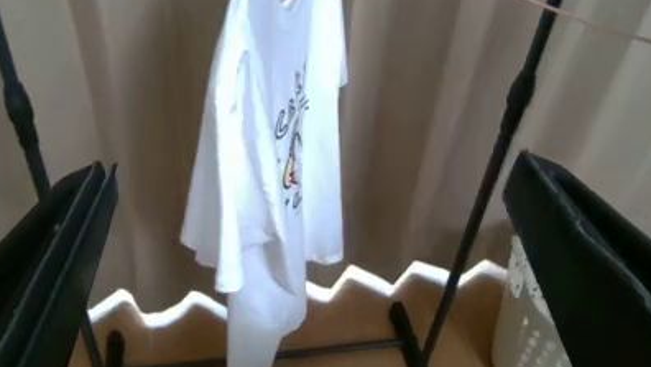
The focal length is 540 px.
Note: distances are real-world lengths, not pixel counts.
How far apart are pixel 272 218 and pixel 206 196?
81mm

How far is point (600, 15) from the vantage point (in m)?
1.10

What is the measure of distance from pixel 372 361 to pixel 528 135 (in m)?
0.67

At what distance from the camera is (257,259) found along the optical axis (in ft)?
2.28

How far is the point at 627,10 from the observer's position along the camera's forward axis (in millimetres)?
1104

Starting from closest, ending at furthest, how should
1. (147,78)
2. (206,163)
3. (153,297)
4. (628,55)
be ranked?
(206,163) → (147,78) → (628,55) → (153,297)

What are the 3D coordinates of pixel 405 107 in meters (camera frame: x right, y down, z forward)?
(0.165, -0.160, 1.171)

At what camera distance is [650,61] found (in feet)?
3.94

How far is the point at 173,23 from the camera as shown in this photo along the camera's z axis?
906mm

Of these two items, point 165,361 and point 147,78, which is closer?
point 147,78

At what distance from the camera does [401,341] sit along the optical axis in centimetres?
142.5

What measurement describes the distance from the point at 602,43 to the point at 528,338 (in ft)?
2.06

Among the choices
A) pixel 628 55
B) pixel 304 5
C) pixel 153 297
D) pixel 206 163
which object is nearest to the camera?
pixel 206 163

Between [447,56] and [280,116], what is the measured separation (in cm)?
48.5

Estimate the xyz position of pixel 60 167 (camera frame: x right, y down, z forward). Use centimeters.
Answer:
(-53.9, -3.4, 104.8)

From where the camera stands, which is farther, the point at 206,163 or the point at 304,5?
the point at 304,5

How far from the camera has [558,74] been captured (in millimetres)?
1184

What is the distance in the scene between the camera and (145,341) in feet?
4.48

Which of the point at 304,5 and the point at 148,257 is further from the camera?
the point at 148,257

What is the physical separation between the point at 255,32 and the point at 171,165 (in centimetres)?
64.3

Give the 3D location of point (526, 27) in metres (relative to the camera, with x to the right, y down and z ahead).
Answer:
(0.386, -0.303, 1.095)

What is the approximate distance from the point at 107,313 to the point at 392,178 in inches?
32.99

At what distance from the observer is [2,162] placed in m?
1.02
